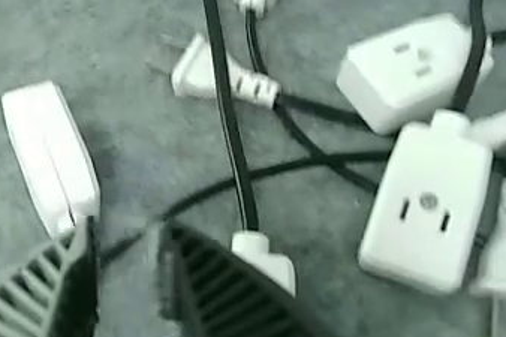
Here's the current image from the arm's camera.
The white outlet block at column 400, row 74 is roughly 0.046 metres across.
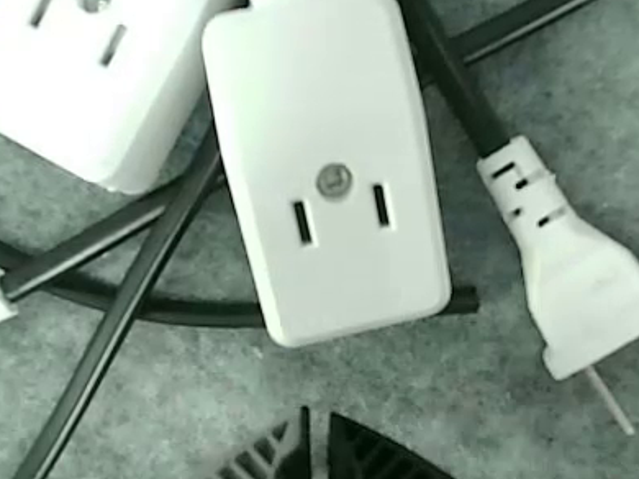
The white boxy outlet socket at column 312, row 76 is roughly 0.029 metres across.
